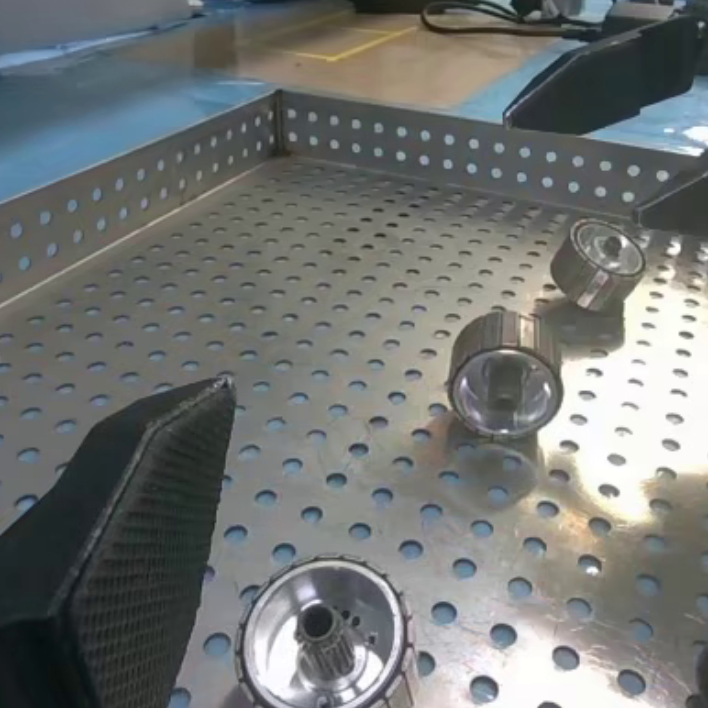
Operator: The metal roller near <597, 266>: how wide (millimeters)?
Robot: I'd put it at 33 mm.
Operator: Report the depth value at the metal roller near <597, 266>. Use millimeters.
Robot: Its depth is about 293 mm.
